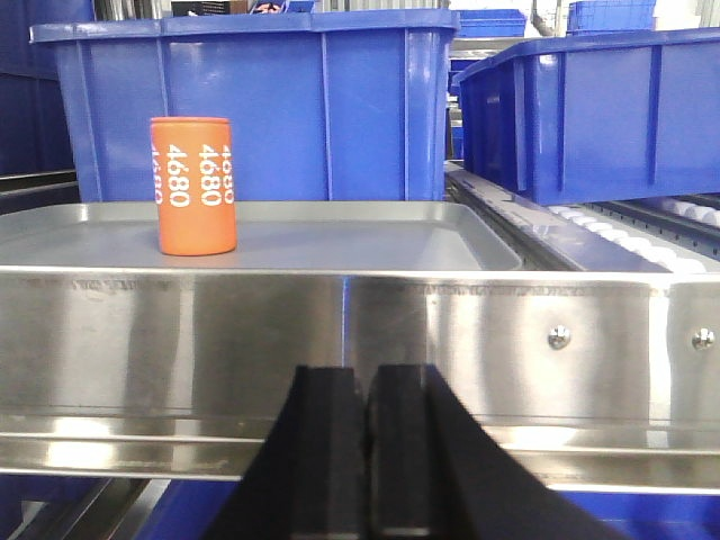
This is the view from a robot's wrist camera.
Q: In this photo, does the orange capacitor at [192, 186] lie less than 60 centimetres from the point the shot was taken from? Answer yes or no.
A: Yes
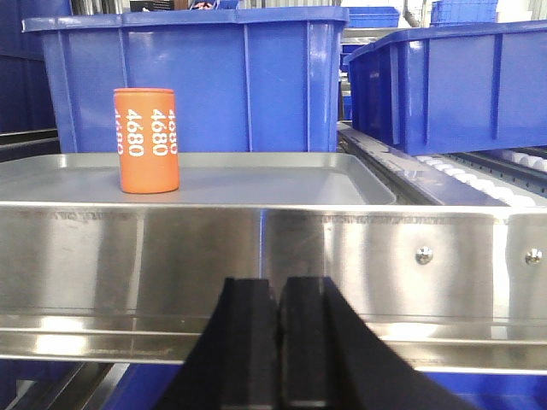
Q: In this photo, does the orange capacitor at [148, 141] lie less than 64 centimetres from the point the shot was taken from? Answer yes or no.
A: Yes
